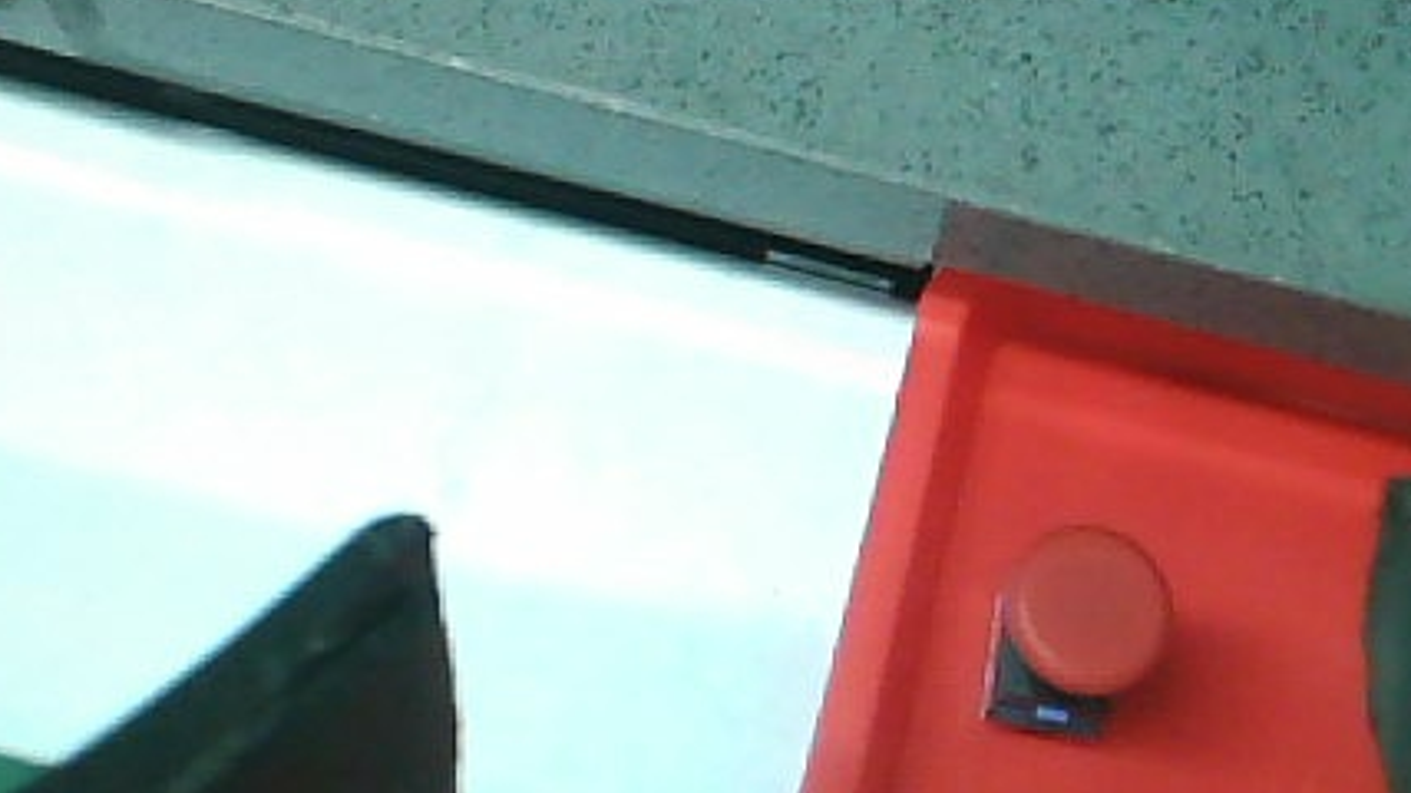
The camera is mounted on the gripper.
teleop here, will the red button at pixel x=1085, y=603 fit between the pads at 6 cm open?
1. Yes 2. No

1

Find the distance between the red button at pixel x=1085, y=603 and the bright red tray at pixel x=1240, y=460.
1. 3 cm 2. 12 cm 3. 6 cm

2

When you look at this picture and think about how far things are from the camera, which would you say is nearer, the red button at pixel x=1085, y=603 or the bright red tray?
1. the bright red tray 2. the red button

2

